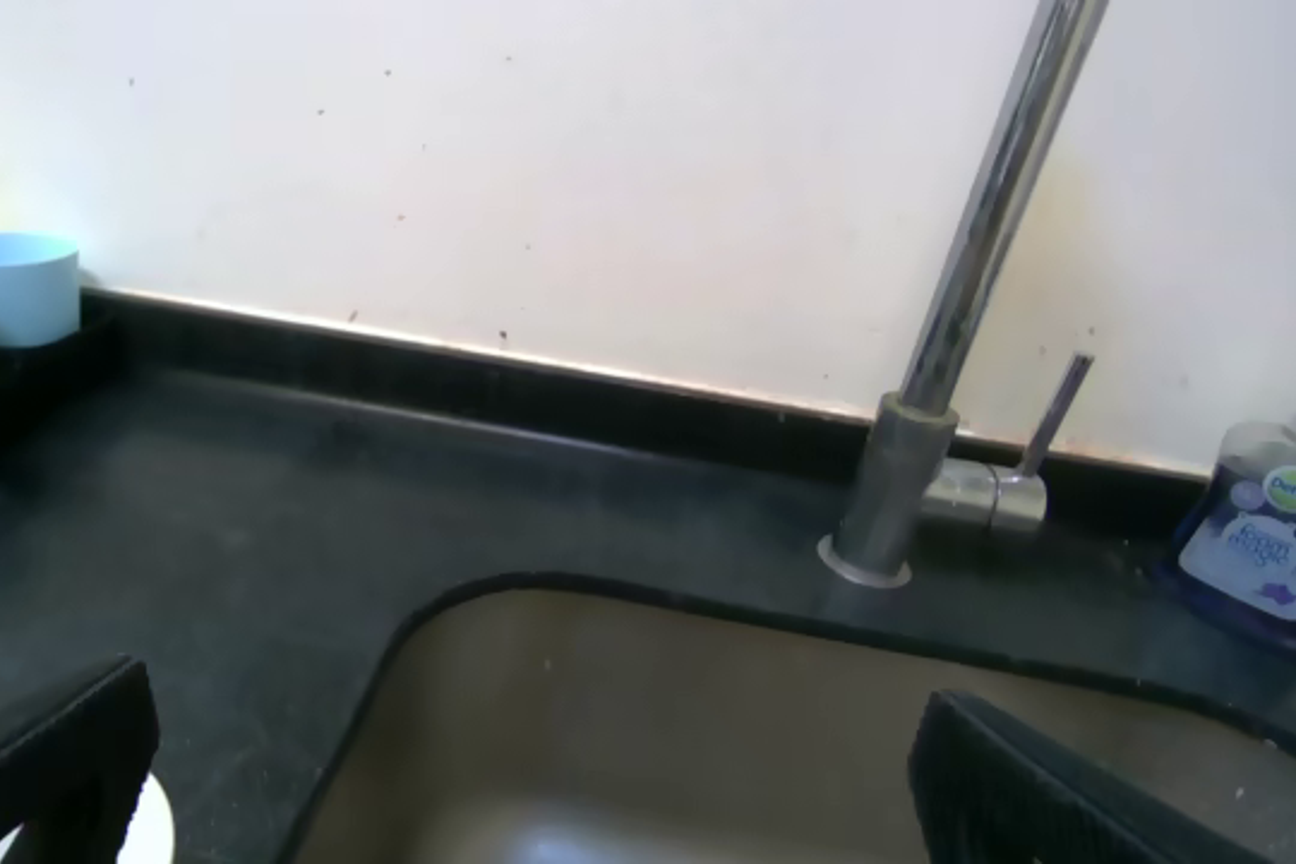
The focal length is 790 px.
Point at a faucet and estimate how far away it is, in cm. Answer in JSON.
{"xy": [918, 483], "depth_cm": 37.6}
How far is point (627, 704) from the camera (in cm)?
38.2
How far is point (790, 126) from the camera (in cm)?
42.5
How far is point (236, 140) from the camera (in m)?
0.472
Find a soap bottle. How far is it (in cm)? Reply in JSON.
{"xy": [1234, 572], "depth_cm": 40.1}
